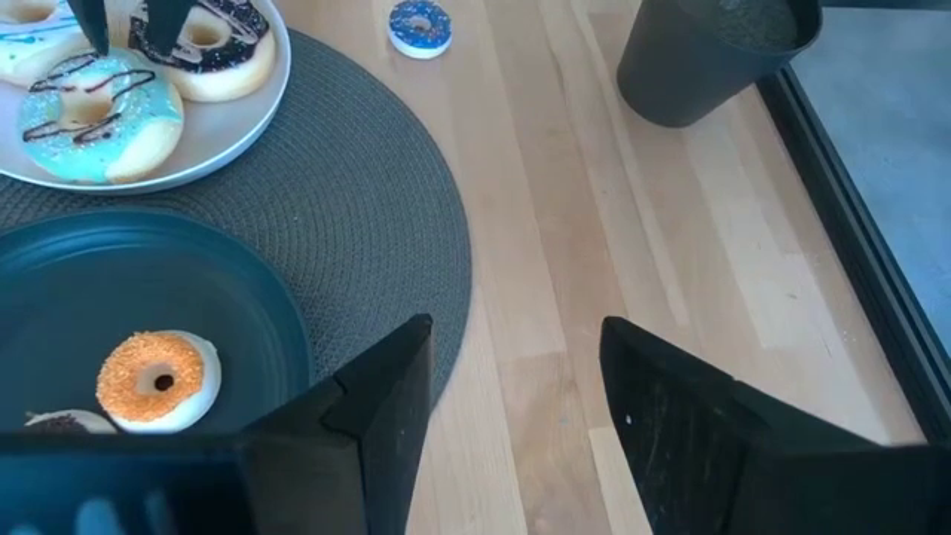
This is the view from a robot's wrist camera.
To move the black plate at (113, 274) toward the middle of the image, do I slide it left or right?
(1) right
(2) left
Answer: (1)
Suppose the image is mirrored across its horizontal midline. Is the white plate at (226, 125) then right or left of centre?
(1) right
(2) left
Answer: (2)
